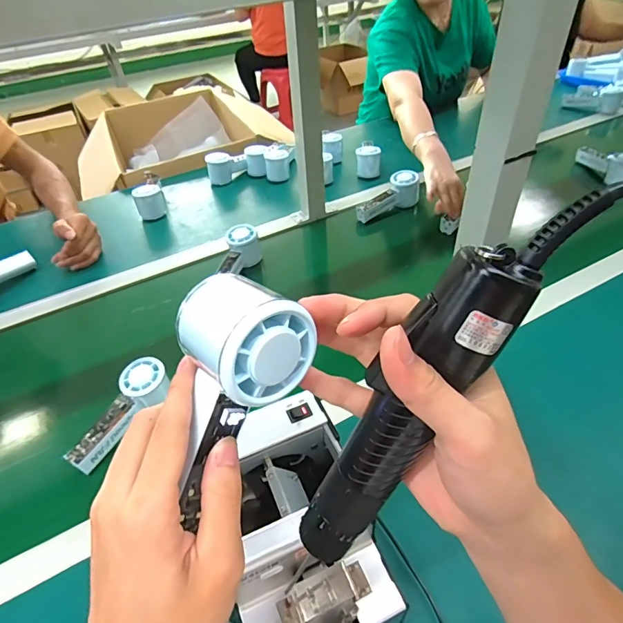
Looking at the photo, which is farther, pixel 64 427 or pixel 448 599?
pixel 64 427

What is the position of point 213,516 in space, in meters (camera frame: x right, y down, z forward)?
(-0.049, 0.101, 0.213)

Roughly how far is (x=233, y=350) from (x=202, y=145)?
1434 mm

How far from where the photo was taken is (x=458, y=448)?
0.592 ft

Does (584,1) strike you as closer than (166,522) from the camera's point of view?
No

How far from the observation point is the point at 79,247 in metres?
0.793

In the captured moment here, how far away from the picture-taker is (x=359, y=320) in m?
0.212

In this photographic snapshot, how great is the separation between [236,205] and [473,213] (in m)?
0.678

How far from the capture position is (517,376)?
503 millimetres

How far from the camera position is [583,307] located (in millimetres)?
435

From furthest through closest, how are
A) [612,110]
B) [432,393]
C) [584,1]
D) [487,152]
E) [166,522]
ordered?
[584,1] → [612,110] → [487,152] → [166,522] → [432,393]

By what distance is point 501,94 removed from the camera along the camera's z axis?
0.391m

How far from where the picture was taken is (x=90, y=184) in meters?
1.263

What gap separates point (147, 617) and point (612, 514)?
0.467 m

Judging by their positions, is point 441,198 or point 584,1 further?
point 584,1

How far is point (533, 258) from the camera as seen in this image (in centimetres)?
17.9

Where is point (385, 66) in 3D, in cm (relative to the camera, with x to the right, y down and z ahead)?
(19.2, -63.9, 112.9)

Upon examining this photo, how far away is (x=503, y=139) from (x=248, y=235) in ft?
1.556

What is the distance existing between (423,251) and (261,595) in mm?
786

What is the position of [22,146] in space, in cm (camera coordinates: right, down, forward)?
(-62.9, -36.0, 94.1)

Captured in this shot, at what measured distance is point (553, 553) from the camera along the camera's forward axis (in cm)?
21.7

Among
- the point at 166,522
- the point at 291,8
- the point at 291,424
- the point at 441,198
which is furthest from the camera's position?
the point at 441,198

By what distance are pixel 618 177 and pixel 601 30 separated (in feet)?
4.613
